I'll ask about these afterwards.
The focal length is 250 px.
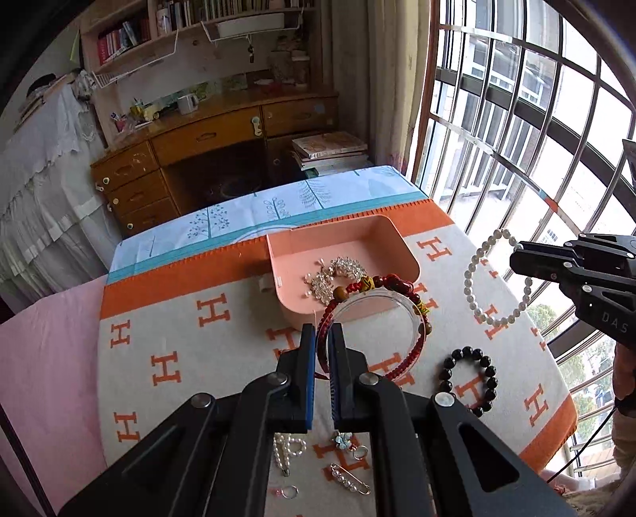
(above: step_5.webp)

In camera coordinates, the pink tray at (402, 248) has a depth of thirty-two centimetres.
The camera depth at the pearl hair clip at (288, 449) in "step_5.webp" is twenty centimetres.
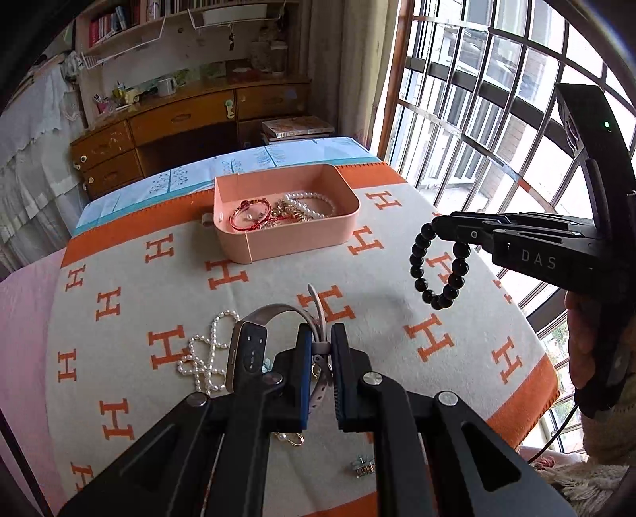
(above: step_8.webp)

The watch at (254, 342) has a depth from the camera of thirteen centimetres.
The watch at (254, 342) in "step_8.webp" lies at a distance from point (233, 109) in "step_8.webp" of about one hundred nine centimetres.
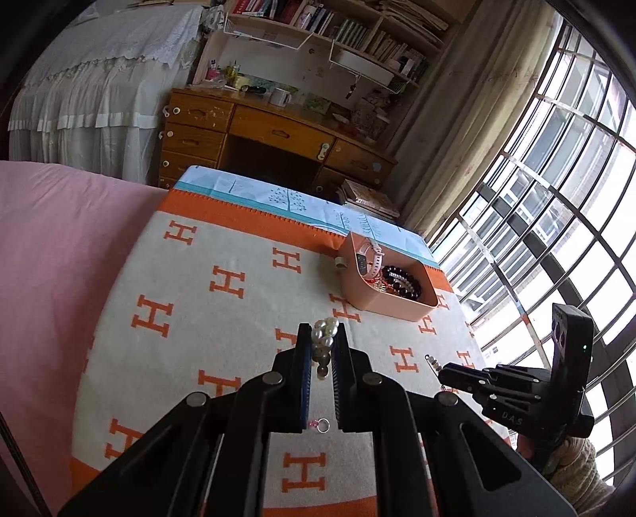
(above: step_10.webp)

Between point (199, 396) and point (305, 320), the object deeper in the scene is point (305, 320).
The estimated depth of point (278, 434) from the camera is twenty centimetres.
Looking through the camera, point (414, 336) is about thirty-eight centimetres away.
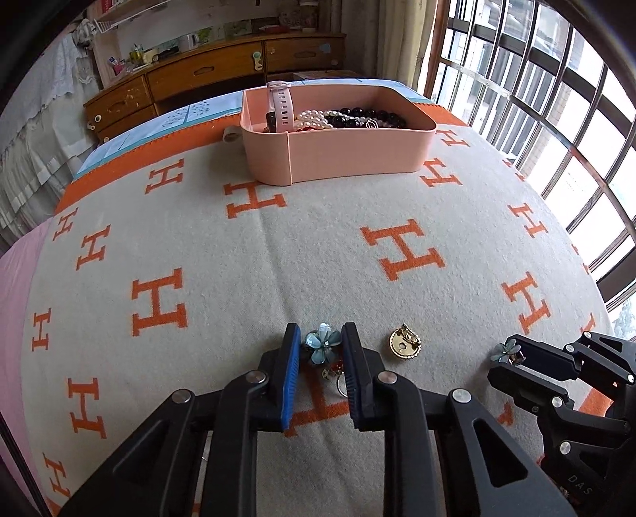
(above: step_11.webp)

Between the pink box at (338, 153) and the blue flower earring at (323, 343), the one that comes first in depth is the blue flower earring.
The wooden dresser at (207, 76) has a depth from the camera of sixty-eight centimetres.
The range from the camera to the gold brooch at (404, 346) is twelve centimetres.
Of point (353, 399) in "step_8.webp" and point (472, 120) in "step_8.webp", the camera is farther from point (472, 120) in "step_8.webp".
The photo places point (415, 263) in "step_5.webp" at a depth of twenty-nine centimetres.
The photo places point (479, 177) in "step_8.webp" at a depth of fifty-seven centimetres.
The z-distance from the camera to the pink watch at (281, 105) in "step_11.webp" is eighteen centimetres.
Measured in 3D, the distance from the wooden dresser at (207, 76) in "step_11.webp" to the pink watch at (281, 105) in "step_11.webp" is ninety-two centimetres.
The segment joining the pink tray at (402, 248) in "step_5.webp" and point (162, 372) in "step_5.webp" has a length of thirty-six centimetres.
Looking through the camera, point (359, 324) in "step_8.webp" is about twenty-four centimetres away.
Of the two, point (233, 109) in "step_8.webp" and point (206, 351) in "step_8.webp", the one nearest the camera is point (206, 351) in "step_8.webp".
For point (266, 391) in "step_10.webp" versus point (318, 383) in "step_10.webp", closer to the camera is point (266, 391) in "step_10.webp".
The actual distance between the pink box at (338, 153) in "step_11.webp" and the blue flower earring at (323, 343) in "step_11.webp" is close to fourteen centimetres.
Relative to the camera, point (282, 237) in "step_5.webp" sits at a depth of thirty-three centimetres.
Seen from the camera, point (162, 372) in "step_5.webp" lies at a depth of twenty-five centimetres.
